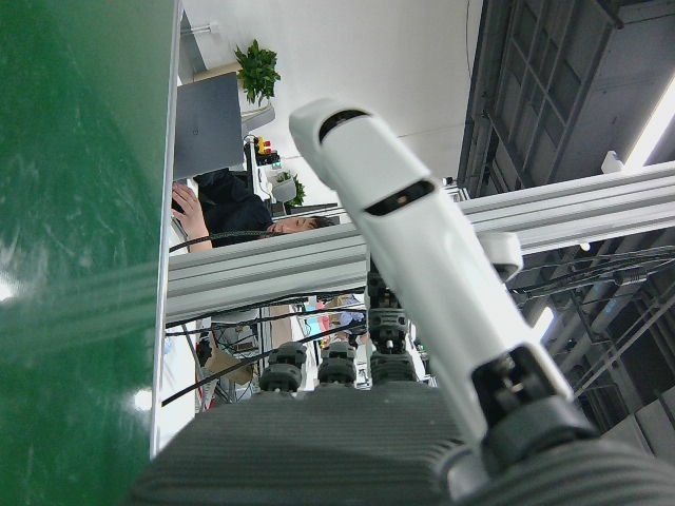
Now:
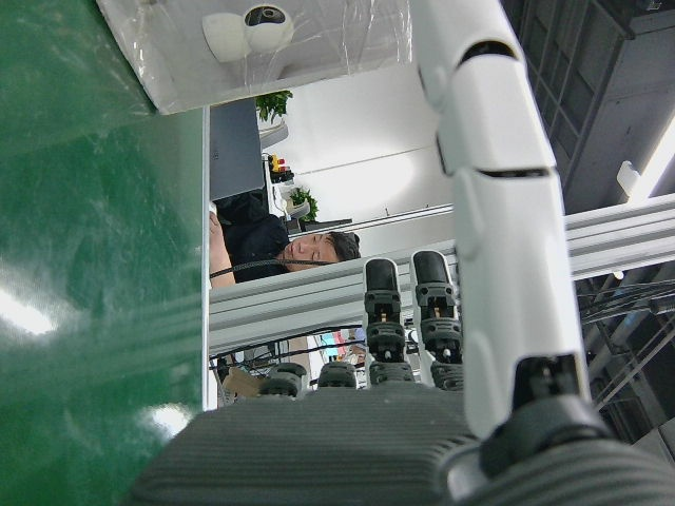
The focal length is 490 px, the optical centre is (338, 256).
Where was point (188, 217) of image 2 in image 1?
[148, 169]
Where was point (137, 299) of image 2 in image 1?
[84, 236]
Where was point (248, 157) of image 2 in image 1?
[229, 133]
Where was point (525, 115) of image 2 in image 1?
moved
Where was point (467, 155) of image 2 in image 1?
moved
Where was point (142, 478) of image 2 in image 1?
on the gripper
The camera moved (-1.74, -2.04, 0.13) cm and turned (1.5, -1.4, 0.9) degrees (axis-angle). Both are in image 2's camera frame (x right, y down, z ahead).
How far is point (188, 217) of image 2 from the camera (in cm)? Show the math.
Match in image 1: (148, 169)
Lens distortion: small
Corrected for the turn = (148, 169) rotated by (-1.5, 1.4, -0.9) degrees = (161, 186)
Parallax in y = 186 - 217 = -31 px
Pixels from centre = 186 - 256 = -70 px
Depth = (focal length · move down - pixels from centre · move ahead) / parallax = (490 · (-2.04) - (-70) · 0.13) / (-31) = (-999.6 - (-9.1)) / (-31) = -990.5 / (-31) = 32.0 cm
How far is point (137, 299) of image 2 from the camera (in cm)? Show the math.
Match in image 1: (84, 236)
Lens distortion: small
Corrected for the turn = (84, 236) rotated by (-1.5, 1.4, -0.9) degrees = (99, 253)
Parallax in y = 253 - 299 = -46 px
Pixels from centre = 253 - 256 = -3 px
Depth = (focal length · move down - pixels from centre · move ahead) / parallax = (490 · (-2.04) - (-3) · 0.13) / (-46) = (-999.6 - (-0.39)) / (-46) = -999.21 / (-46) = 21.7 cm
